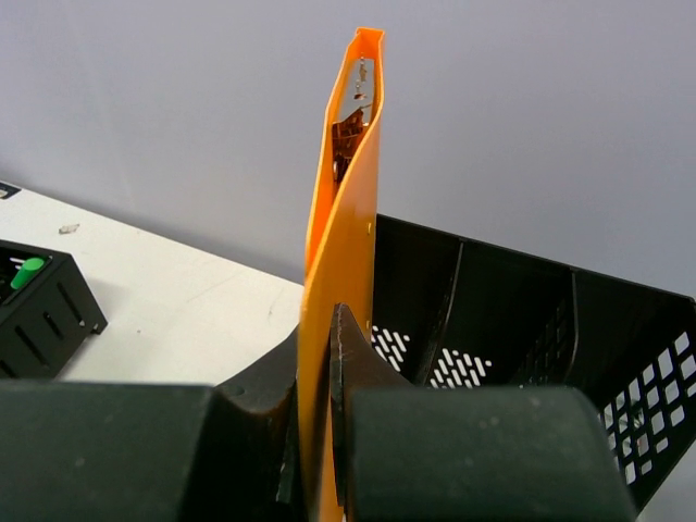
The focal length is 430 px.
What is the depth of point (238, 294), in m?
0.62
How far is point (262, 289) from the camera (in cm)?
63.6
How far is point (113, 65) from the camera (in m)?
0.52
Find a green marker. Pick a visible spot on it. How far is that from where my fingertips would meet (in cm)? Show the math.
Where the fingertips would meet: at (330, 314), depth ≈ 14.9 cm
Green marker: at (33, 265), depth ≈ 46.5 cm
Forward = object depth - fingertip depth = 46.5 - 14.9 = 31.6 cm
Right of the fingertips ≈ -34.2 cm
Down from the fingertips ≈ -1.8 cm
Total distance = √(forward² + right² + down²) = √(31.6² + (-34.2)² + (-1.8)²) = 46.6 cm
